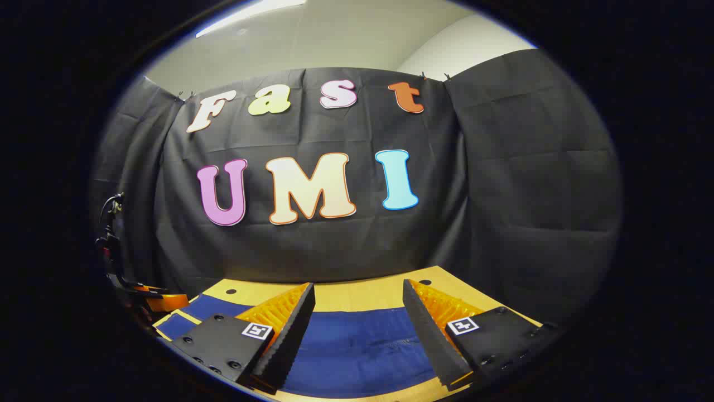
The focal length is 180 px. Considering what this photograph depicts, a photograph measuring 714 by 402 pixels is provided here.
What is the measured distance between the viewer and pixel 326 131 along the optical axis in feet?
2.336

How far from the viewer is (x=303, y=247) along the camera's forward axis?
66.8 cm

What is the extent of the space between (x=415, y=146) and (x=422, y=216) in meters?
0.374

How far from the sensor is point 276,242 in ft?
2.117

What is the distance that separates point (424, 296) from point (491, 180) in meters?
0.851

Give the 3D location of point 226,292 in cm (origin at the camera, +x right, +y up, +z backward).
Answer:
(-56.7, -42.9, -52.1)

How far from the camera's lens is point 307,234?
2.201ft

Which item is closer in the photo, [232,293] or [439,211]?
[232,293]

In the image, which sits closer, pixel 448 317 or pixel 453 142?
pixel 448 317

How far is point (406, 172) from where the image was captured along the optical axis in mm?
750

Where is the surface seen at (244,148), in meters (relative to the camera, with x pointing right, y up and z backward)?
(-0.486, 0.276, -0.613)

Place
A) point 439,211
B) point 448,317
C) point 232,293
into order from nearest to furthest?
1. point 448,317
2. point 232,293
3. point 439,211

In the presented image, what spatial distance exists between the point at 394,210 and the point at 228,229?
0.713 meters

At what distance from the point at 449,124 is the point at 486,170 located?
0.354m

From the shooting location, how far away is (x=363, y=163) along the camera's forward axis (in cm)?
72.3

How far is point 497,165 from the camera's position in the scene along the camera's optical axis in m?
0.631

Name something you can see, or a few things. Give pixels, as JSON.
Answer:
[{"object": "jeans", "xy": [357, 349]}]

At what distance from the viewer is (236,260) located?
0.618 meters
